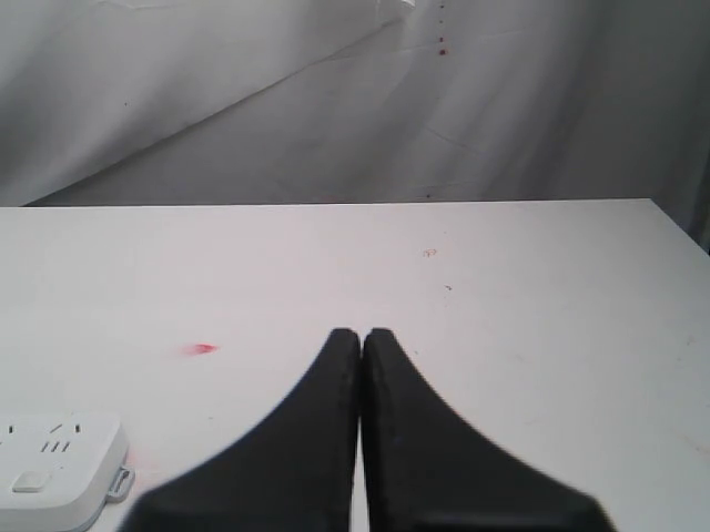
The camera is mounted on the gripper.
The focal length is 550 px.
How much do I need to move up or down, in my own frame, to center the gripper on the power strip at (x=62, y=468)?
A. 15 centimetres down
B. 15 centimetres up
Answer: A
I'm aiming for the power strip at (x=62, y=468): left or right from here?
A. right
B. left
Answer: B
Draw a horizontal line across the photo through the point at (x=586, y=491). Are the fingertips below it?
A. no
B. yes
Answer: A
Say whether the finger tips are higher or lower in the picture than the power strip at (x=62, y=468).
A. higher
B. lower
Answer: A
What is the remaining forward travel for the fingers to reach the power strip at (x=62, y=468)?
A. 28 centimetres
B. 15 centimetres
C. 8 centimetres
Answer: B
